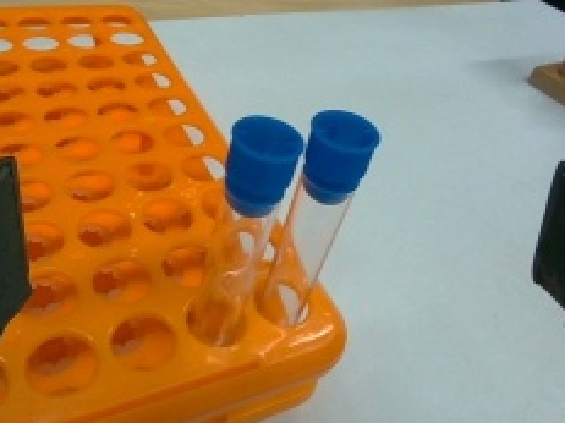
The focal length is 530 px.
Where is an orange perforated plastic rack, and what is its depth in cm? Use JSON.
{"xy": [47, 86], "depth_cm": 24.6}
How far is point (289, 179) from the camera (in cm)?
11.8
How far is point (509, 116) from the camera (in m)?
0.390
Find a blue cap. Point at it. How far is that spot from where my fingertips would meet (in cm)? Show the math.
Where the fingertips would meet: at (275, 195), depth ≈ 11.4 cm
Blue cap: at (267, 143), depth ≈ 11.6 cm
Ahead = object depth - fingertip depth = 11.6 - 11.4 = 0.2 cm
Right of the fingertips ≈ -0.1 cm
Down from the fingertips ≈ -1.1 cm
Distance = √(ahead² + right² + down²) = √(0.2² + (-0.1)² + (-1.1)²) = 1.1 cm
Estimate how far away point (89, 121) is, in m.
0.228
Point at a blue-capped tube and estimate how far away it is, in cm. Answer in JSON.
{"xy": [343, 135], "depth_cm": 12.7}
